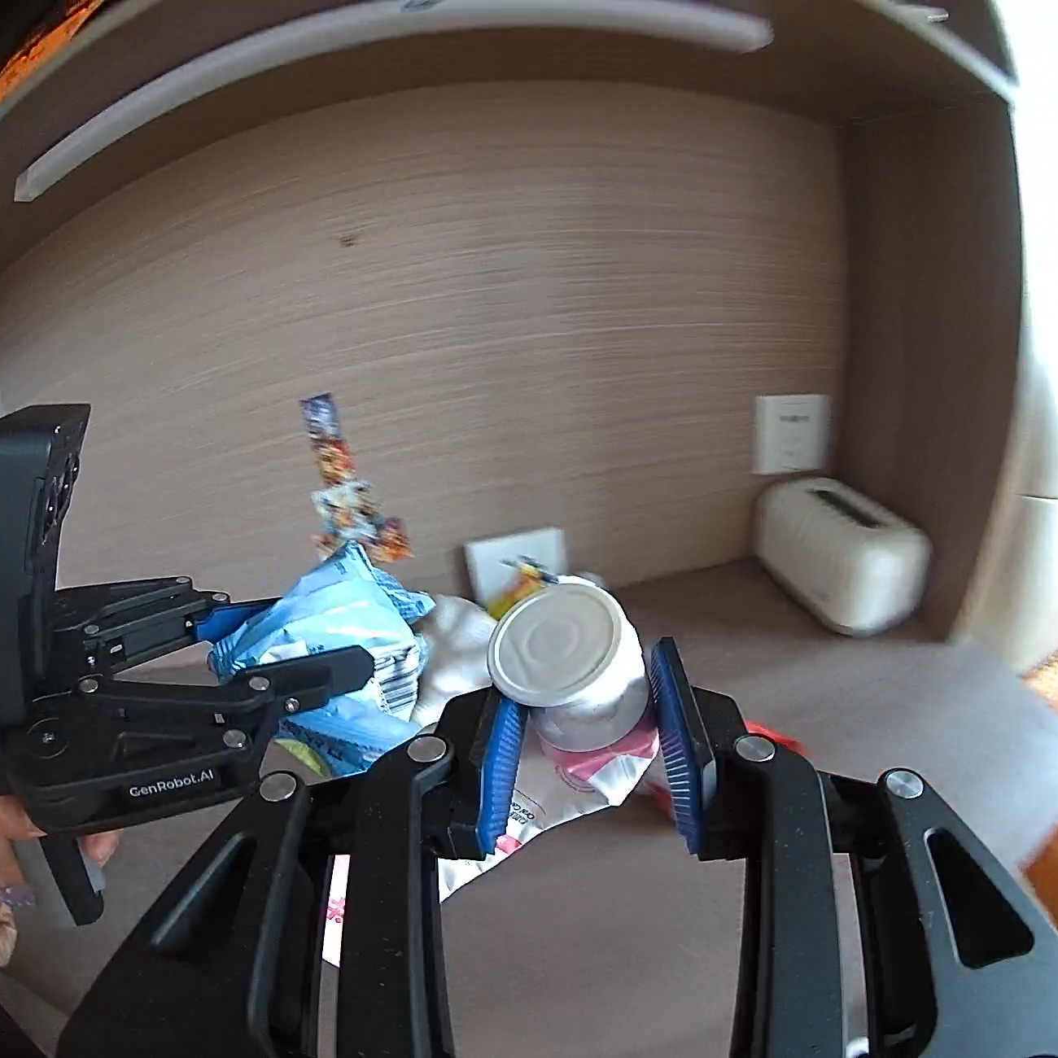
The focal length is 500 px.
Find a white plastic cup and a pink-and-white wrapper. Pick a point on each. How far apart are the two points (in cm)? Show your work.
White plastic cup: at (562, 652), depth ~ 9.9 cm
Pink-and-white wrapper: at (558, 788), depth ~ 11.5 cm
Offset in the image plane ~ 4.0 cm
Depth offset = 11.5 - 9.9 = 1.6 cm
Total distance = sqrt(offset in the image plane**2 + depth offset**2) = sqrt(4.0**2 + 1.6**2) = 4.3 cm
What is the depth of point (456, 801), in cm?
6.9
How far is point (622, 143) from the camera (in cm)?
32.5
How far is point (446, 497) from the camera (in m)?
0.43
